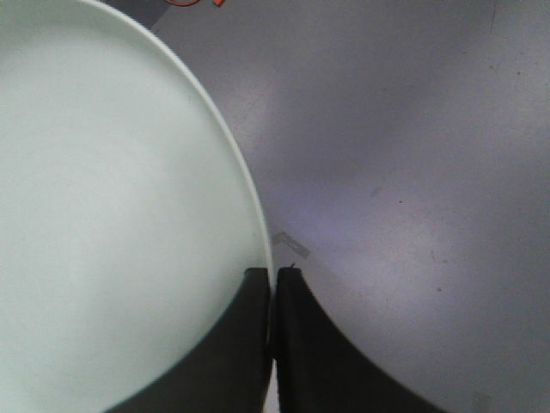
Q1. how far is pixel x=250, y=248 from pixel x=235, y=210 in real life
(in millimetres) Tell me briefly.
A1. Measured point to point, pixel x=235, y=210 and pixel x=250, y=248 are 14 millimetres apart.

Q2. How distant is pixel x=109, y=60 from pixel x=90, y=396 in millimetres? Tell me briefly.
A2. The distance from pixel x=90, y=396 to pixel x=109, y=60 is 122 millimetres.

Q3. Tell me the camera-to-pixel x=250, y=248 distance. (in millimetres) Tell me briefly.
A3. The z-distance from the camera to pixel x=250, y=248 is 144 millimetres.

